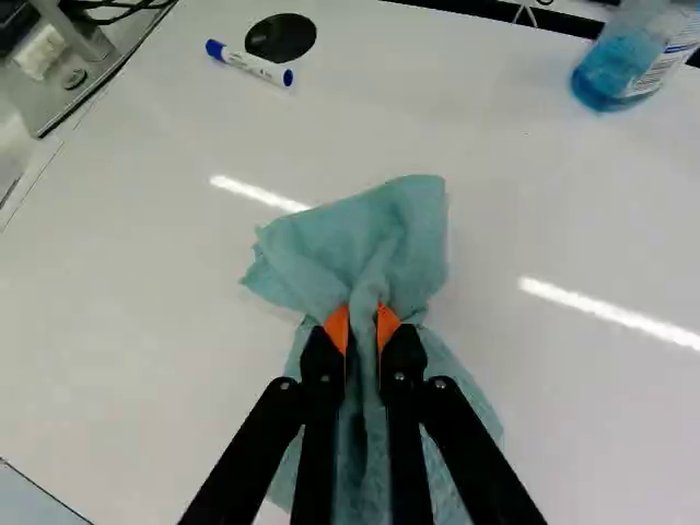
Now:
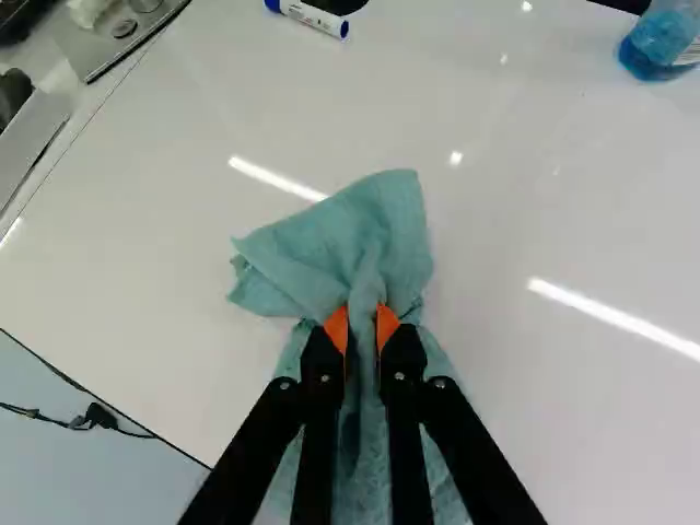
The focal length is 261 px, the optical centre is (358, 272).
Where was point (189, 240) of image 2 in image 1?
[128, 316]
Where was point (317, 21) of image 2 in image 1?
[259, 70]
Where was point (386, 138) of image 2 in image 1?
[332, 193]
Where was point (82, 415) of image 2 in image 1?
hidden
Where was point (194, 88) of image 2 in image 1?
[136, 146]
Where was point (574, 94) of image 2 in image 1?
[526, 135]
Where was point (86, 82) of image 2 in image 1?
[38, 136]
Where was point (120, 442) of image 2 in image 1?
hidden
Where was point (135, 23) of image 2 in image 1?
[84, 73]
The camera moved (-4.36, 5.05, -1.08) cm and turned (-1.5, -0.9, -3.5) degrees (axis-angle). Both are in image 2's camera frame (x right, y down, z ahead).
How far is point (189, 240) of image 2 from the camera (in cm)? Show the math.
In image 1: (128, 316)
Lens distortion: small
Corrected for the turn = (128, 316) rotated by (1.5, 0.9, 3.5) degrees = (134, 295)
Shift in x = 134 - 189 = -55 px
Pixels from centre = 134 - 358 = -224 px
Depth = (focal length * move right - pixels from centre * move ahead) / shift = (261 * (-4.36) - (-224) * (-1.08)) / (-55) = (-1137.96 - 241.92) / (-55) = -1379.88 / (-55) = 25.1 cm
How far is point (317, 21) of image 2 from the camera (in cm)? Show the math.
In image 1: (259, 70)
Lens distortion: small
Corrected for the turn = (259, 70) rotated by (1.5, 0.9, 3.5) degrees = (275, 54)
Shift in x = 275 - 317 = -42 px
Pixels from centre = 275 - 358 = -83 px
Depth = (focal length * move right - pixels from centre * move ahead) / shift = (261 * (-4.36) - (-83) * (-1.08)) / (-42) = (-1137.96 - 89.64) / (-42) = -1227.6 / (-42) = 29.2 cm
